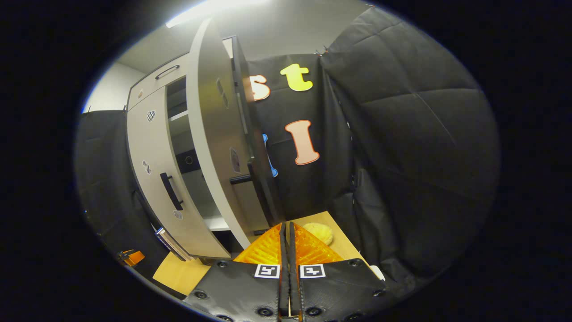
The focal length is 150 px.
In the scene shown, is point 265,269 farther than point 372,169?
No

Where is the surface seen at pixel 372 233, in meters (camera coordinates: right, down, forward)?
(0.657, 0.599, 0.822)

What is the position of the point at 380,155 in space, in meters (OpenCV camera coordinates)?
(0.496, -0.054, 0.632)

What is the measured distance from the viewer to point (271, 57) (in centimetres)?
79.1

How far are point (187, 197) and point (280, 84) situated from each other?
913mm

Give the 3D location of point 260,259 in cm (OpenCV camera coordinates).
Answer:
(-1.6, 6.7, 6.9)

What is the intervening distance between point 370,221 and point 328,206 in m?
0.369

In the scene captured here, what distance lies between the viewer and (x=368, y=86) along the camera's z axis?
1.693 feet

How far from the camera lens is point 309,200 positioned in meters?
1.001

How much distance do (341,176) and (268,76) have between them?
0.957m

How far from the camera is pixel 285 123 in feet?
2.861

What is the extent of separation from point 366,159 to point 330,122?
38.1 centimetres

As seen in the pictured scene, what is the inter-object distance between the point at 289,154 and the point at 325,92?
1.916 ft

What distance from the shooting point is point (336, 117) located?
0.905m

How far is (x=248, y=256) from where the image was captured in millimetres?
72

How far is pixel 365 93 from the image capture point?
560 millimetres

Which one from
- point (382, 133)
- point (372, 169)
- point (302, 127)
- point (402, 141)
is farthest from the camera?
point (302, 127)

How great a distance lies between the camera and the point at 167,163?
1.098ft

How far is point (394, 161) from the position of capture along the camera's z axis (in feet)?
1.752

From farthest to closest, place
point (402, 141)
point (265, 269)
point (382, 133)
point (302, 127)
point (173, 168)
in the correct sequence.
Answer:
1. point (302, 127)
2. point (382, 133)
3. point (402, 141)
4. point (173, 168)
5. point (265, 269)

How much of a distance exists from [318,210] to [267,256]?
105.8cm

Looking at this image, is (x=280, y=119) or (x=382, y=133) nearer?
(x=382, y=133)

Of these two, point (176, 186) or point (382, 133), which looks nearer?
point (176, 186)
